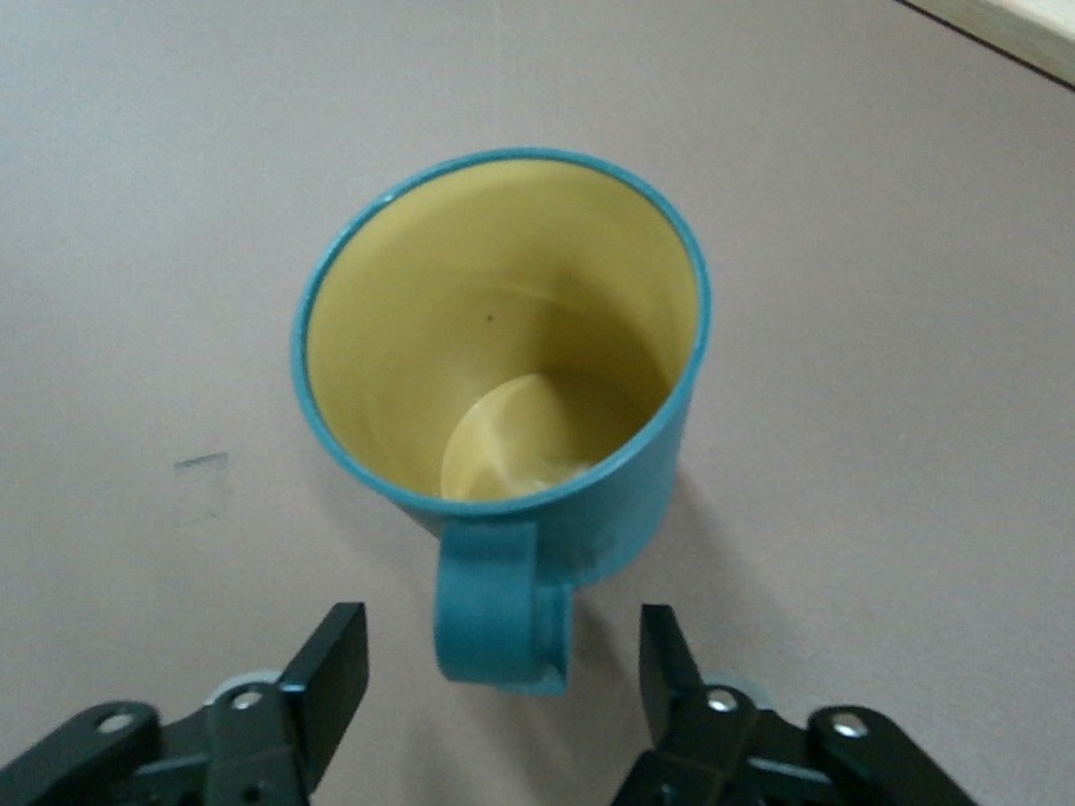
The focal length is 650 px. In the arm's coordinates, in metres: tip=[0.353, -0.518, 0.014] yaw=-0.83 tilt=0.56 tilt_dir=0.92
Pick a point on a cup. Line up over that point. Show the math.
Cup: at (498, 345)
Where the gripper would land: (501, 656)
Gap right in the picture ≈ -0.002 m
Gap up in the picture ≈ 0.093 m
Picture right, in the arm's axes = (cos(yaw), sin(yaw)) = (cos(-0.83), sin(-0.83)) = (0.675, -0.738)
Picture up, in the arm's axes = (-sin(yaw), cos(yaw)) = (0.738, 0.675)
Move = gap right * picture right + gap up * picture up = -0.002 * (0.675, -0.738) + 0.093 * (0.738, 0.675) = (0.067, 0.064) m
New position = tip + move = (0.353, -0.518) + (0.067, 0.064) = (0.420, -0.454) m
Length of the move = sqrt(0.067^2 + 0.064^2) = 0.093 m
Already lined up (within 0.02 m)? 0.093 >= 0.02, so no
